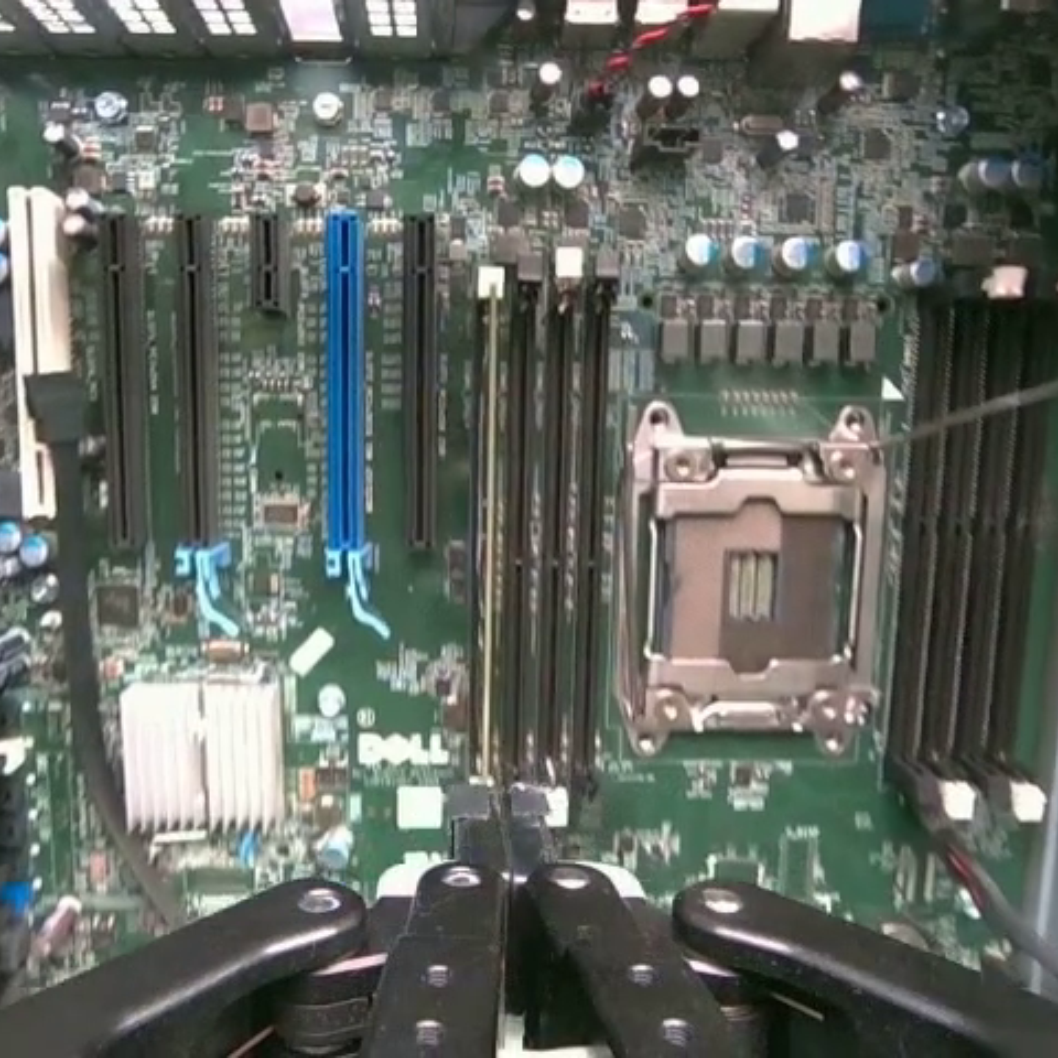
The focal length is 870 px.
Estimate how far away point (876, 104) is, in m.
0.236
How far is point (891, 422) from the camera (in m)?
0.246
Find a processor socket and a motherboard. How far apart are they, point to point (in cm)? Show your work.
Processor socket: at (748, 549), depth ~ 24.8 cm
Motherboard: at (503, 369), depth ~ 24.2 cm
Gap across the image ~ 8.6 cm
Depth gap = 24.8 - 24.2 = 0.6 cm
Straight-line distance = sqrt(gap across the image**2 + depth gap**2) = sqrt(8.6**2 + 0.6**2) = 8.6 cm
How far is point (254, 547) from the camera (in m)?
0.249
